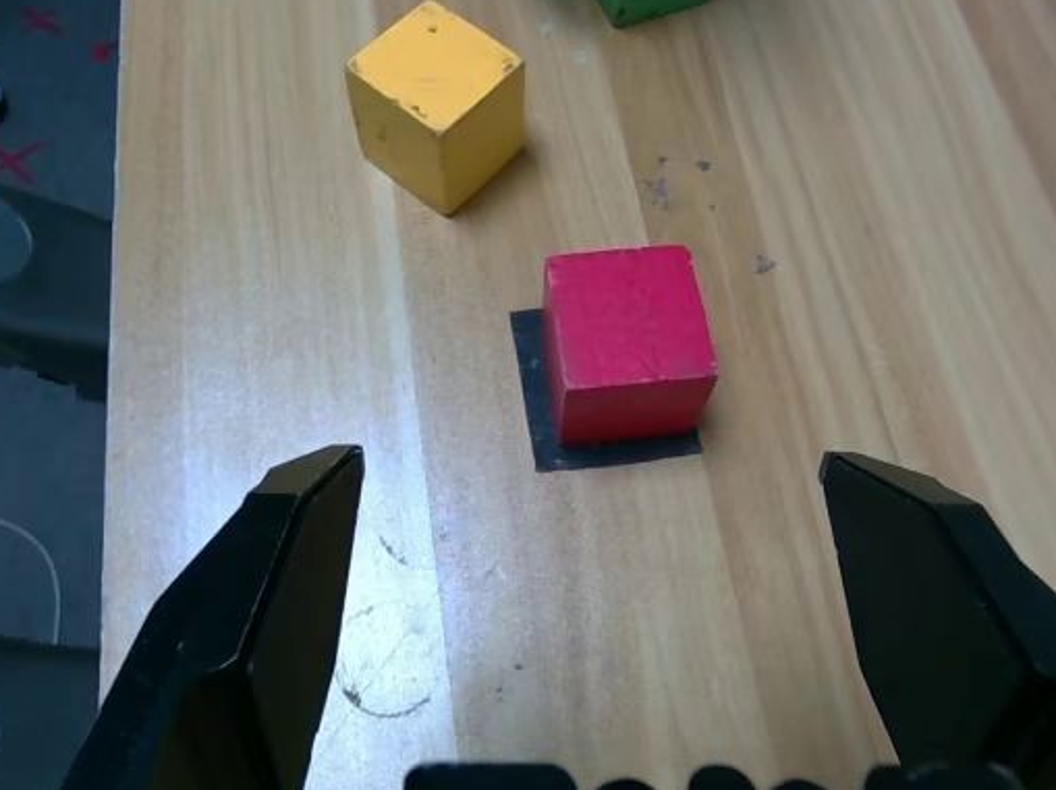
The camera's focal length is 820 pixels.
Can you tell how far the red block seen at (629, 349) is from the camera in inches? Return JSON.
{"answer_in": 8.3}
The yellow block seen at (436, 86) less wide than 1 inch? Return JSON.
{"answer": false}
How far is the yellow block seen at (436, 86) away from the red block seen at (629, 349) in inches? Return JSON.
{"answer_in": 4.1}
